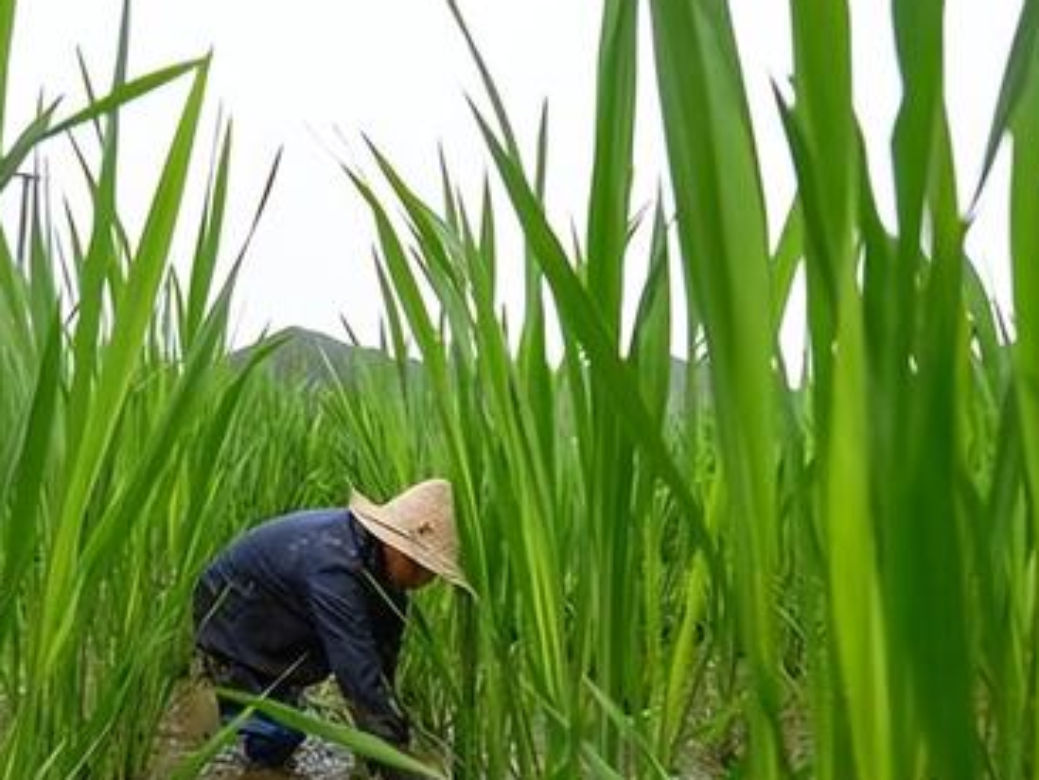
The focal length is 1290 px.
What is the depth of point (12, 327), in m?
1.920
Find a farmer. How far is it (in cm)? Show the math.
Position in the image: (327, 619)
Edge pixels: (285, 764), (356, 492)
Apparent size = sqrt((356 - 285)^2 + (764 - 492)^2) = 281 px
Real size ≈ 70.9 cm
Distance = focal length * real size / apparent size = 1290 * 70.9 / 281 = 325.5 cm
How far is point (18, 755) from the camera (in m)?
1.813
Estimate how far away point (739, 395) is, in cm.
118.8
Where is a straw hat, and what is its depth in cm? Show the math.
Position in the image: (418, 526)
Edge pixels: (356, 492), (469, 585)
Apparent size = sqrt((469 - 356)^2 + (585 - 492)^2) = 146 px
Real size ≈ 31.7 cm
Distance = focal length * real size / apparent size = 1290 * 31.7 / 146 = 280.1 cm
